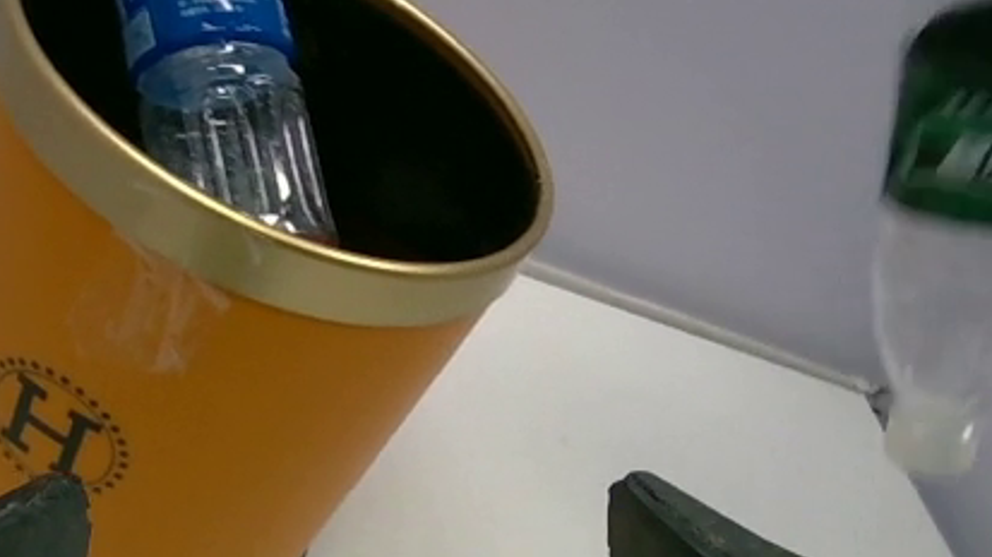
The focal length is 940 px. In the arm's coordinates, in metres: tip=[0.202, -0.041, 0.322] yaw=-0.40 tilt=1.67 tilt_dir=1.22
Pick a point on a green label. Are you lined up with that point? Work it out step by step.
Green label: pixel (981, 157)
Going straight down, the gripper lands: below the picture
Error right in the picture ≈ 0.193 m
Error up in the picture ≈ 0.166 m
Picture right, in the arm's axes = (cos(yaw), sin(yaw)) = (cos(-0.40), sin(-0.40)) = (0.921, -0.389)
Picture up, in the arm's axes = (-sin(yaw), cos(yaw)) = (0.389, 0.921)
Move = error right × picture right + error up × picture up = 0.193 × (0.921, -0.389) + 0.166 × (0.389, 0.921) = (0.242, 0.078) m
Target = tip + move = (0.202, -0.041) + (0.242, 0.078) = (0.444, 0.037) m
Length of the move = √(0.242² + 0.078²) = 0.254 m
Lined up (within 0.02 m)? 0.254 ≥ 0.02, so no
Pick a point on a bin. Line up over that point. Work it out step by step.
Bin: pixel (126, 337)
Going straight down, the gripper lands: below the picture
Error right in the picture ≈ -0.032 m
Error up in the picture ≈ 0.141 m
Picture right, in the arm's axes = (cos(yaw), sin(yaw)) = (cos(-0.40), sin(-0.40)) = (0.921, -0.389)
Picture up, in the arm's axes = (-sin(yaw), cos(yaw)) = (0.389, 0.921)
Move = error right × picture right + error up × picture up = -0.032 × (0.921, -0.389) + 0.141 × (0.389, 0.921) = (0.025, 0.142) m
Target = tip + move = (0.202, -0.041) + (0.025, 0.142) = (0.227, 0.101) m
Length of the move = √(0.025² + 0.142²) = 0.144 m
Lined up to begin with (within 0.02 m)? 0.144 ≥ 0.02, so no
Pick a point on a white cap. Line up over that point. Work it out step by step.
White cap: pixel (933, 433)
Going straight down, the gripper lands: below the picture
Error right in the picture ≈ 0.244 m
Error up in the picture ≈ 0.135 m
Picture right, in the arm's axes = (cos(yaw), sin(yaw)) = (cos(-0.40), sin(-0.40)) = (0.921, -0.389)
Picture up, in the arm's axes = (-sin(yaw), cos(yaw)) = (0.389, 0.921)
Move = error right × picture right + error up × picture up = 0.244 × (0.921, -0.389) + 0.135 × (0.389, 0.921) = (0.277, 0.029) m
Target = tip + move = (0.202, -0.041) + (0.277, 0.029) = (0.479, -0.012) m
Length of the move = √(0.277² + 0.029²) = 0.279 m
Lined up to begin with (within 0.02 m)? 0.279 ≥ 0.02, so no
